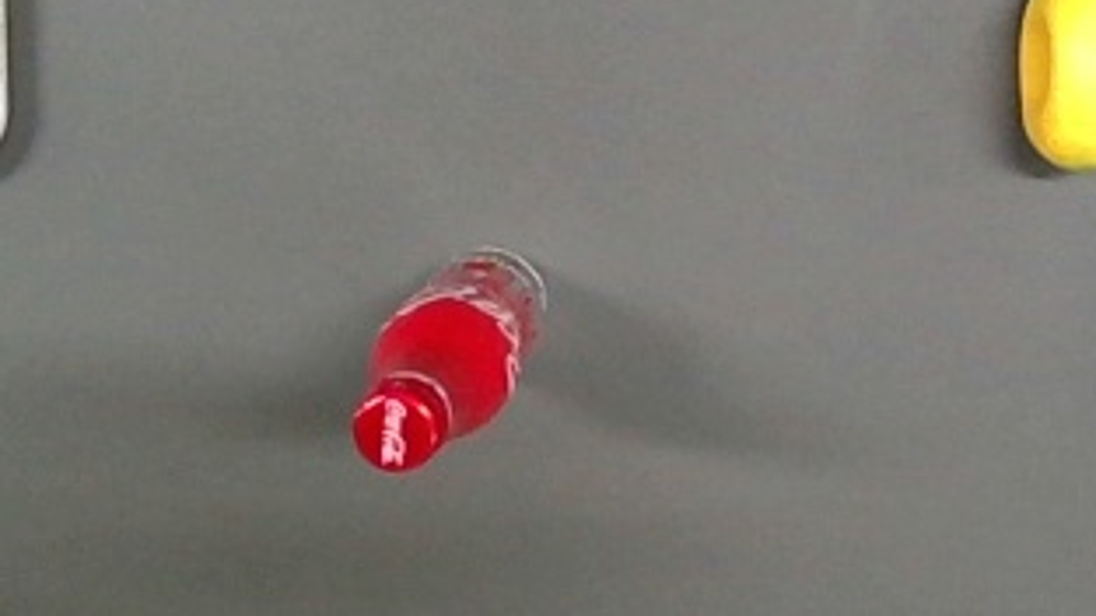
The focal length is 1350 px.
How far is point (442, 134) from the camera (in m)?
0.590
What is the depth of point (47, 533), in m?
0.619
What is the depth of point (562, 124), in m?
0.590
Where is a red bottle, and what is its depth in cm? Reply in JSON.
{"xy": [456, 344], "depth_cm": 46.6}
